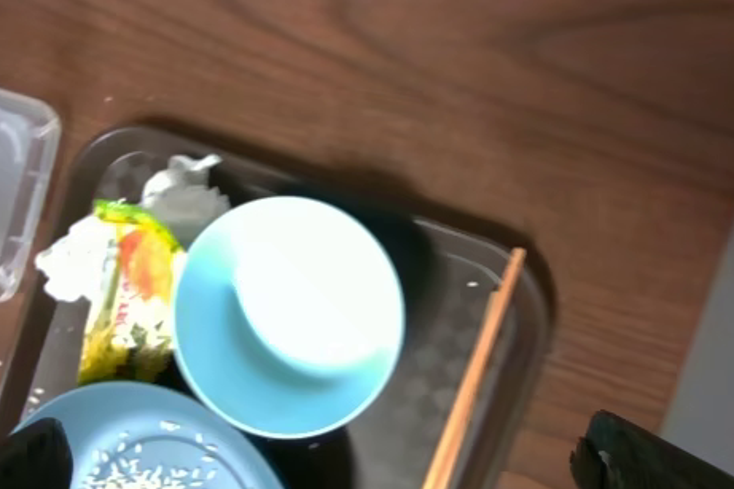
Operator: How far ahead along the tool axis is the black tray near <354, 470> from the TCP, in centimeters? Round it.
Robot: Counting only the direction the gripper points, the black tray near <354, 470> is ahead of the jaw tips by 15 centimeters.
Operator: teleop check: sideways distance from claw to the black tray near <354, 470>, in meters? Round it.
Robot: To be in line with the black tray near <354, 470>, the fingertips should slide 0.02 meters to the right.
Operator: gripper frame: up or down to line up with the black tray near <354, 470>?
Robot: In the gripper frame, the vertical direction toward the black tray near <354, 470> is down.
